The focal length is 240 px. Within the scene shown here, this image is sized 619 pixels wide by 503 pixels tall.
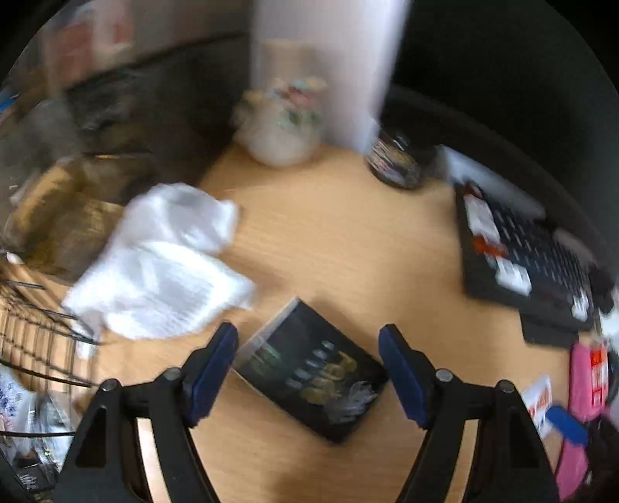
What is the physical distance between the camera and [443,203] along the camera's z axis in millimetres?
204

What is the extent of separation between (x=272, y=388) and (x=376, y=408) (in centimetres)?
5.8

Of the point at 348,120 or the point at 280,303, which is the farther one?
the point at 348,120

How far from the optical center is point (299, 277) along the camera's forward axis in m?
0.145

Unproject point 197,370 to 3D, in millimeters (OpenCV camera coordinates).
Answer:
(-39, 38, 72)

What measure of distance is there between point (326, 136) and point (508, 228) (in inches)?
8.02

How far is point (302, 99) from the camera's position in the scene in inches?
5.85

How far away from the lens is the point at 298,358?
101 mm

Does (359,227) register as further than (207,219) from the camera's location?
Yes

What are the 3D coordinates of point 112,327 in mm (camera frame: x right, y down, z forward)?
(-115, 38, 102)

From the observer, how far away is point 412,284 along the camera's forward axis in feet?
0.496

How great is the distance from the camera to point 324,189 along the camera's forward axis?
7.47 inches

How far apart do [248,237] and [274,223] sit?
21 mm

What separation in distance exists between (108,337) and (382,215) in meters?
0.217

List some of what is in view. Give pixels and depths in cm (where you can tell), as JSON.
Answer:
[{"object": "wire rack", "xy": [35, 332]}, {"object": "small black box", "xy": [309, 369], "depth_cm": 10.1}, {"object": "wooden desk", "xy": [329, 240], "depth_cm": 16.2}, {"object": "white floral pot", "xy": [282, 128], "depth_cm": 16.4}]

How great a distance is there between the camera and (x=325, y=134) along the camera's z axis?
0.727ft

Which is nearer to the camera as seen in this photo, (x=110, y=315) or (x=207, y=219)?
(x=110, y=315)

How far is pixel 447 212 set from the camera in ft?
0.648
